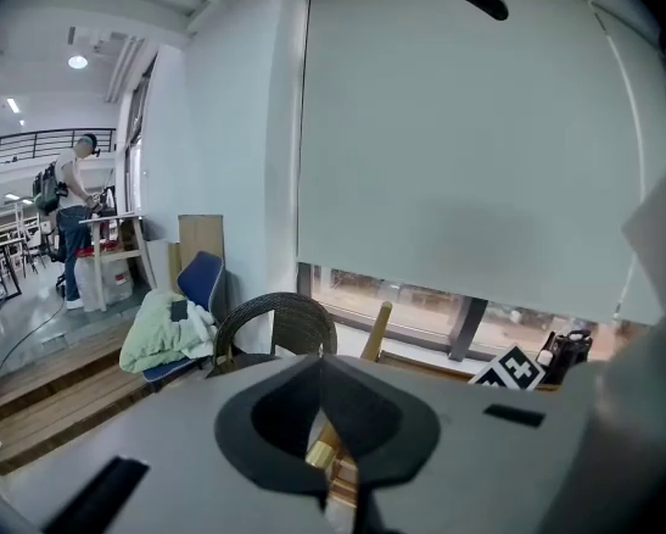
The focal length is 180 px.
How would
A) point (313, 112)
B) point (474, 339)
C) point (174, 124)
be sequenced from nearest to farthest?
1. point (313, 112)
2. point (474, 339)
3. point (174, 124)

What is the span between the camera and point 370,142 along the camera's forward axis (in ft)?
2.169

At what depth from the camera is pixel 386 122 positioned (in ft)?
2.007

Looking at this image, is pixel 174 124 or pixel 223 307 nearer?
pixel 223 307

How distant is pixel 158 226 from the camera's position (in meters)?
1.381

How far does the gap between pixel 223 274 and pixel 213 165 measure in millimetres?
627

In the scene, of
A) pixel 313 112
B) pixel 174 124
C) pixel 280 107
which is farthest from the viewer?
pixel 174 124

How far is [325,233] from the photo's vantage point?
0.855 m

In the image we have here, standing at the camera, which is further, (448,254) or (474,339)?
(474,339)

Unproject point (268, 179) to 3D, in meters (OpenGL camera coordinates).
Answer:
(-0.273, 0.377, -0.715)

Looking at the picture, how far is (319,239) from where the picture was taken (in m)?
0.877

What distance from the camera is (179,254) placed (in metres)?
1.207

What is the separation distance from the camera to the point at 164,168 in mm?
1110

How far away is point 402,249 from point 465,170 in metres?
0.387

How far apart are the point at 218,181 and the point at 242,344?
3.352ft

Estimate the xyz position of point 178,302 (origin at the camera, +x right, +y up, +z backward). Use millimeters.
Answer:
(-763, -184, -727)

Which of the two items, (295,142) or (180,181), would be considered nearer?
(295,142)

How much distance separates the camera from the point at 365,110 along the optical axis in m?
0.626

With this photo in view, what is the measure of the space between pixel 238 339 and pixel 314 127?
4.369 ft

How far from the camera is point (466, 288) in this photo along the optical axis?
0.655m

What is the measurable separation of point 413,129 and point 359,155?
0.236 meters

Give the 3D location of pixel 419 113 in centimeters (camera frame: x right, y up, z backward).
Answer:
(34.3, 58.1, -55.3)

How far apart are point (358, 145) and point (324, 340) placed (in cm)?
78.5
